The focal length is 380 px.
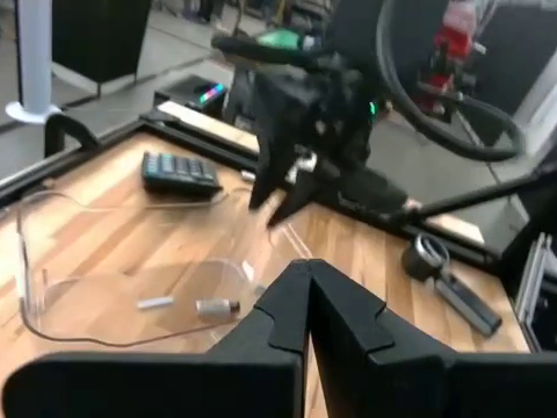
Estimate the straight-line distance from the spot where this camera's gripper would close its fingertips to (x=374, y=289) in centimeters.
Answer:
47.7

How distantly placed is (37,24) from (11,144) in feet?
2.301

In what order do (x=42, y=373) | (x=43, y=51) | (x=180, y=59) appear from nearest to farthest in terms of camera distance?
(x=42, y=373) → (x=43, y=51) → (x=180, y=59)

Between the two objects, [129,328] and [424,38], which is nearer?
[424,38]

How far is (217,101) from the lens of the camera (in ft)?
6.783

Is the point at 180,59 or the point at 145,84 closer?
the point at 145,84

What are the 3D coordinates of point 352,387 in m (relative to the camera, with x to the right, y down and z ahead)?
(0.013, 0.032, 0.067)

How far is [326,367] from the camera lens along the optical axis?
8.3 centimetres

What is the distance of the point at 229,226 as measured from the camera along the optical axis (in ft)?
1.875

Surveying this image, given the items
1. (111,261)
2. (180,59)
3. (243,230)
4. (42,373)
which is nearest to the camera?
(42,373)

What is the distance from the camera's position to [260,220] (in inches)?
24.05

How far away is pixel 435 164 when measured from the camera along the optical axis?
13.225ft

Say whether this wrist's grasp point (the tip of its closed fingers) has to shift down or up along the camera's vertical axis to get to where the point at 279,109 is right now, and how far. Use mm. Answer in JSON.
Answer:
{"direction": "up", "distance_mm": 91}

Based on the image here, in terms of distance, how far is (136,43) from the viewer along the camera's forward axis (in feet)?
10.865

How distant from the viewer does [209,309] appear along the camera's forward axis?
43.3cm

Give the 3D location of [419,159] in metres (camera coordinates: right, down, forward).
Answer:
(1.493, -0.522, 3.980)

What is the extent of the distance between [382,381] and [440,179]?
12.957ft

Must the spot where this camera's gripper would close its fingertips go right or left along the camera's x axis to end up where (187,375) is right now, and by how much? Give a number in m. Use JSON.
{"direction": "left", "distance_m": 0.018}

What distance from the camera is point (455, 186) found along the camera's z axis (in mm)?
3653

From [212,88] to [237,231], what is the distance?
5.627ft

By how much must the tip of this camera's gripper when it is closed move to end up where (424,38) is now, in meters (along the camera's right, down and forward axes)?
(0.073, -0.117, 0.104)

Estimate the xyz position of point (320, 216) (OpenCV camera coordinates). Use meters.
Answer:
(0.076, 0.014, 0.678)

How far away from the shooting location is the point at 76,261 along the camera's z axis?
42.9cm

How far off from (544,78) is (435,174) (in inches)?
46.67

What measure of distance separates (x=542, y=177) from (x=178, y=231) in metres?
0.566

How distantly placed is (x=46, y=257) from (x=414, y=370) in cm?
46.9

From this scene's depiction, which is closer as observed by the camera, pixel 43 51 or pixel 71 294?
pixel 71 294
